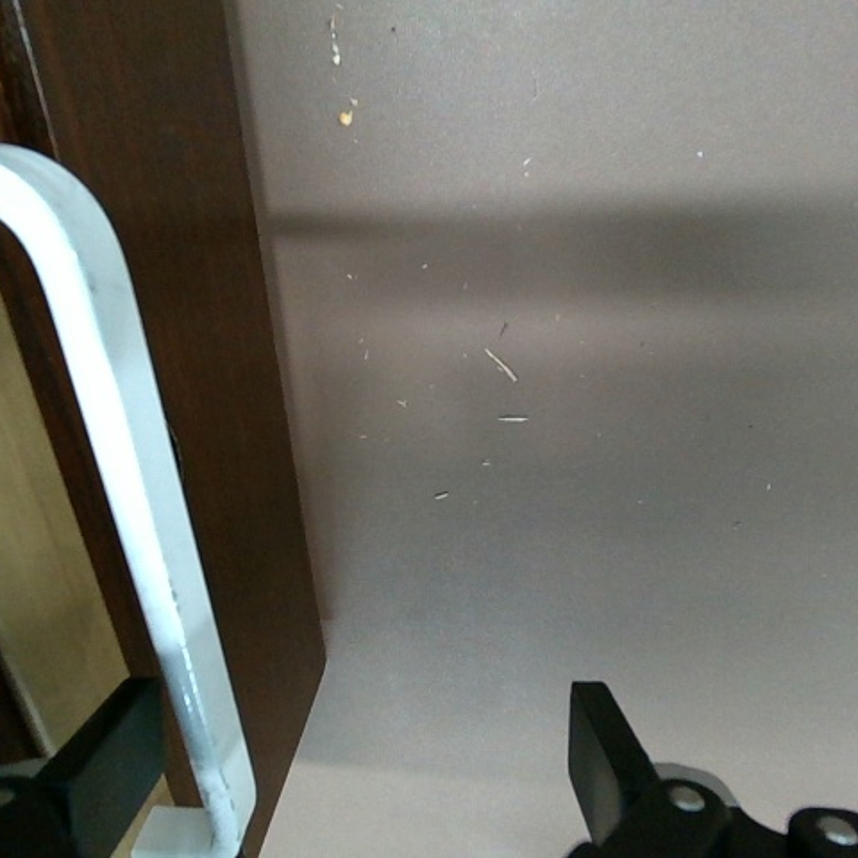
Question: What move in the plane perpendicular to the gripper's axis makes the tool tip face the white handle head-on?
Answer: 1.8 inches left and 4.1 inches up, roughly.

